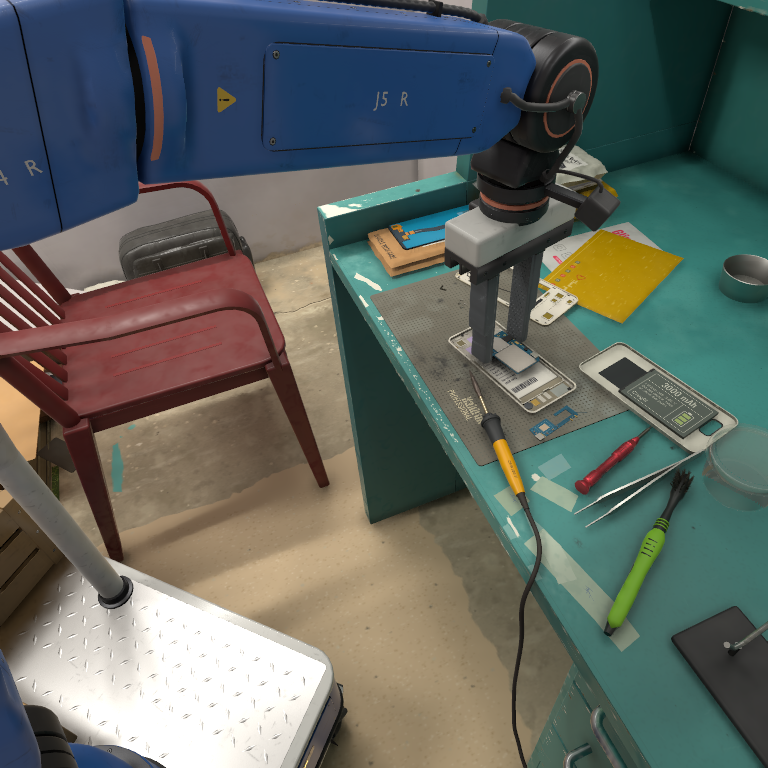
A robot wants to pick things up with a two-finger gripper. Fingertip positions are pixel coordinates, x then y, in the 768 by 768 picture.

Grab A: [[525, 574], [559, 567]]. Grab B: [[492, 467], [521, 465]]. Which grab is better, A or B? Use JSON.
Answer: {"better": "B", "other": "slips"}

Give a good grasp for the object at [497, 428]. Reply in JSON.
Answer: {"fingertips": [[487, 466], [523, 460]]}

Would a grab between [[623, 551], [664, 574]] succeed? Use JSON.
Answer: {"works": true}

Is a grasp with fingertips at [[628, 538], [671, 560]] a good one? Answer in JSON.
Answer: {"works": true}

